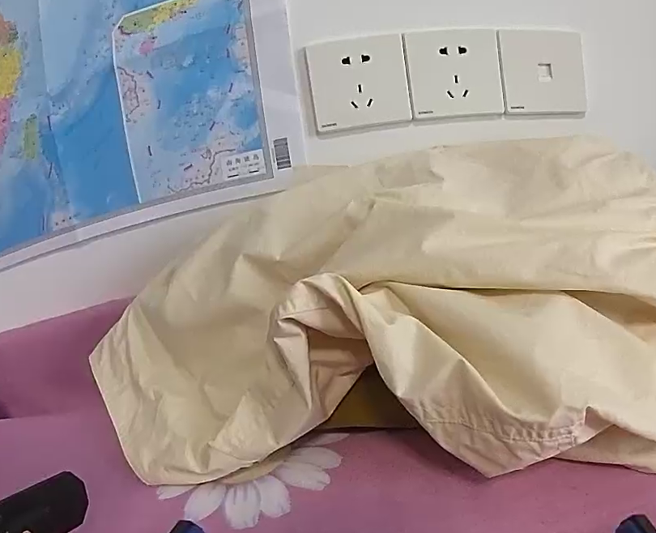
Depth reading at pixel (527, 143)? Tell me briefly.
Approximately 36.8cm.
Which has the larger depth value, pixel (500, 467) or pixel (257, 78)? Tell me briefly.
Pixel (257, 78) is the farther one.
Compute the norm of the vector from pixel (626, 67) to pixel (73, 66). Tell me briefly.
It's about 53.2cm.
Could you estimate how far pixel (424, 423) is from the camera? Tell me briefly.
Depth: 23.3cm.
From this vantage point, how far off is pixel (626, 67)? Tell me briefly.
40.8cm, roughly.
Let me know the depth of pixel (182, 16). Tell me briefly.
Maybe 41.1cm.
Does pixel (73, 66) lie beyond 70cm of the camera? (yes/no)
no
Compute the norm of the vector from pixel (257, 78) to pixel (500, 467). Tell me briefly.
It comes to 37.3cm.
